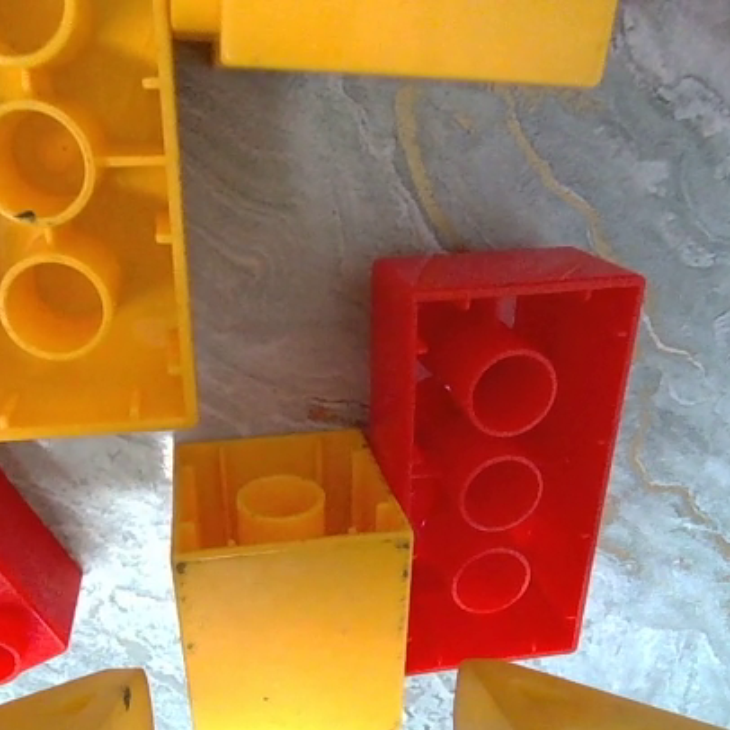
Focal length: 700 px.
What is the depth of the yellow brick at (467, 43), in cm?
6.8
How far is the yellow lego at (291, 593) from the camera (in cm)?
9.4
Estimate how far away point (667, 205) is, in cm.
11.0
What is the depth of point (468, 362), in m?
0.094
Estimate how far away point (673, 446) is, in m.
0.131
